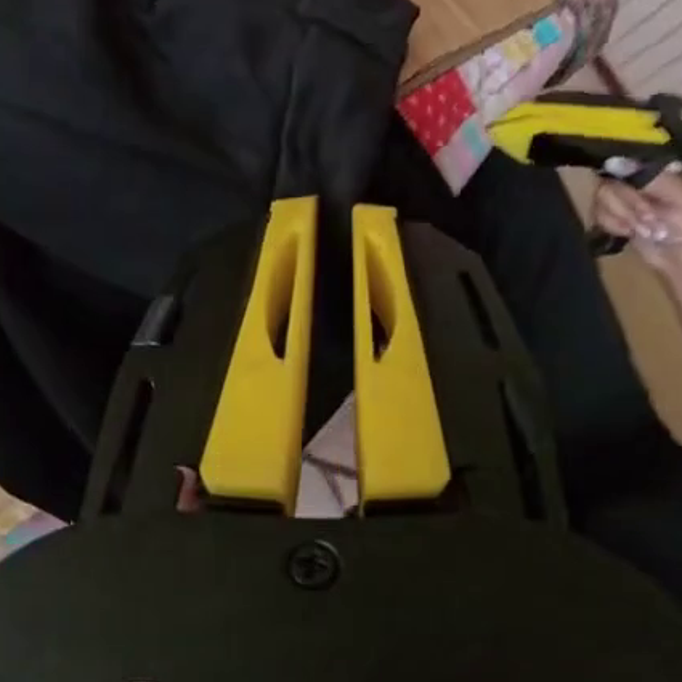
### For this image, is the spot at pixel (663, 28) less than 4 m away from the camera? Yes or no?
Yes

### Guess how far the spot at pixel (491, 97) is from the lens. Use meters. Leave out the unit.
0.5

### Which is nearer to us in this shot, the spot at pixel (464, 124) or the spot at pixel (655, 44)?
spot at pixel (464, 124)

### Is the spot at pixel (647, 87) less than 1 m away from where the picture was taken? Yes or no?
No

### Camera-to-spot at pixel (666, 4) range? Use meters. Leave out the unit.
1.6

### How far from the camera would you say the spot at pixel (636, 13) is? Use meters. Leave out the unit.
1.8

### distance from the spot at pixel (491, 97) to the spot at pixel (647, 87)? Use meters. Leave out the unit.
2.7

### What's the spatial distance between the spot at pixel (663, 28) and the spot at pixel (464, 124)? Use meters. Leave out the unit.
2.6

